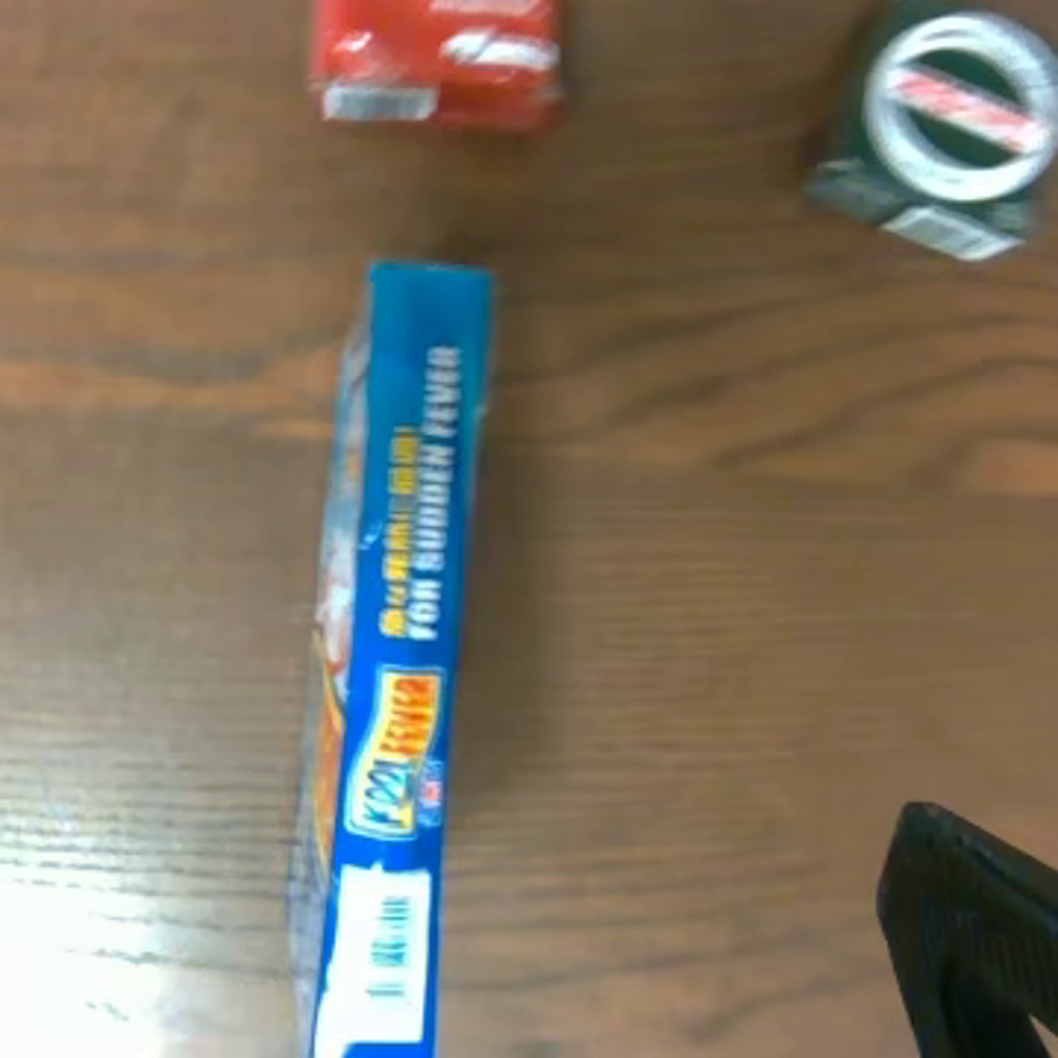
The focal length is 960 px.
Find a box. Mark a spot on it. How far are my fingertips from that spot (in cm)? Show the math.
Where the fingertips would meet: at (406, 875), depth ~ 9.5 cm
Box: at (950, 121), depth ~ 28.2 cm
Forward = object depth - fingertip depth = 28.2 - 9.5 = 18.7 cm
Right of the fingertips ~ 16.2 cm
Down from the fingertips ~ -15.5 cm
Straight-line distance = sqrt(forward**2 + right**2 + down**2) = sqrt(18.7**2 + 16.2**2 + (-15.5)**2) = 29.2 cm
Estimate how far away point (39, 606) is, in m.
0.29
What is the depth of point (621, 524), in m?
0.30
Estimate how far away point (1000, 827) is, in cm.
30.4
